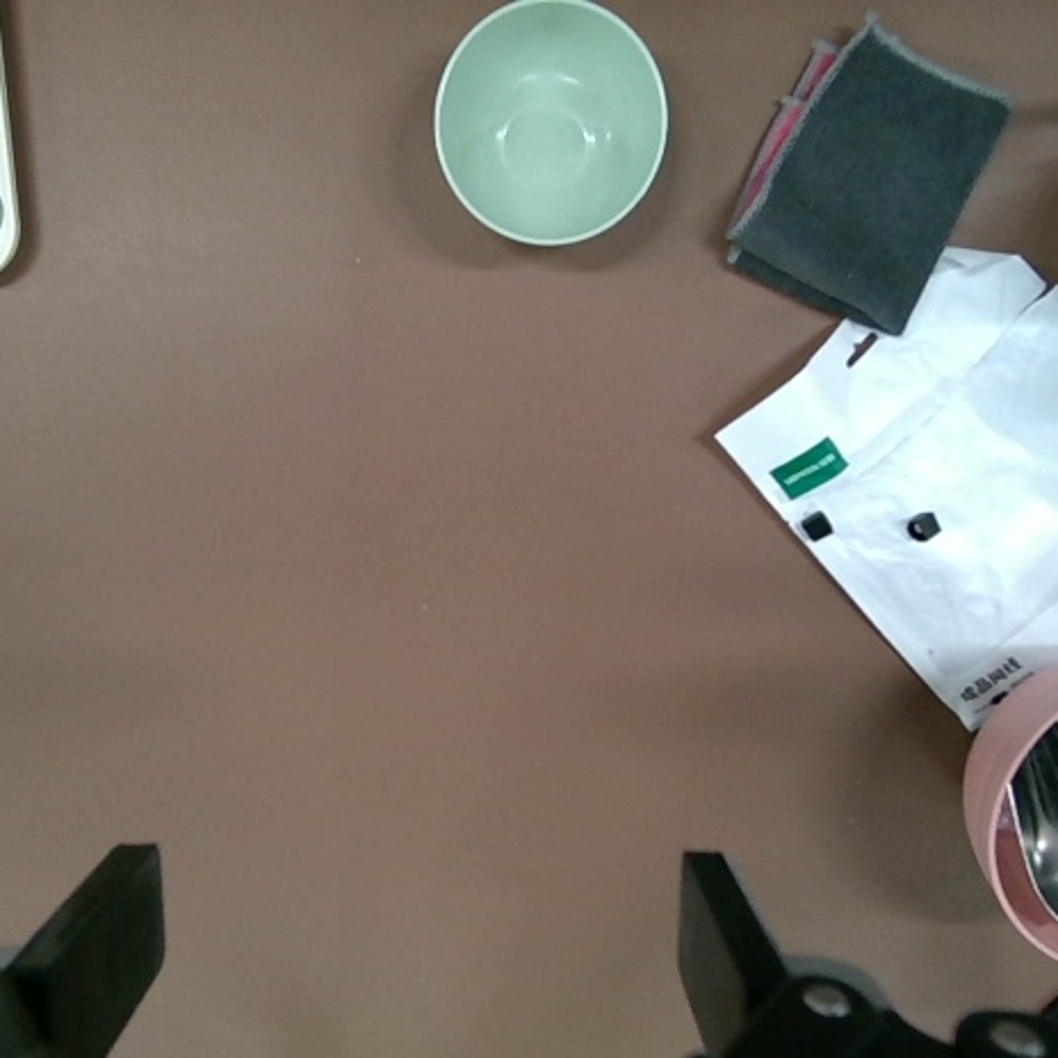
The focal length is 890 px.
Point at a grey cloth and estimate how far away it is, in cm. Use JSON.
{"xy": [853, 215], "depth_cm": 49.2}
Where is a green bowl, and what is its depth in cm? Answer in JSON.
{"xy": [550, 101], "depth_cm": 48.4}
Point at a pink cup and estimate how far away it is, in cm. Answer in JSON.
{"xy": [1040, 701], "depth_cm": 51.6}
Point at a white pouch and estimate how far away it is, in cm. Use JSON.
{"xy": [979, 468], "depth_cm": 53.1}
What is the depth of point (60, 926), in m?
0.121
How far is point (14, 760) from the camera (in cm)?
58.2
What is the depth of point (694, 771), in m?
0.582
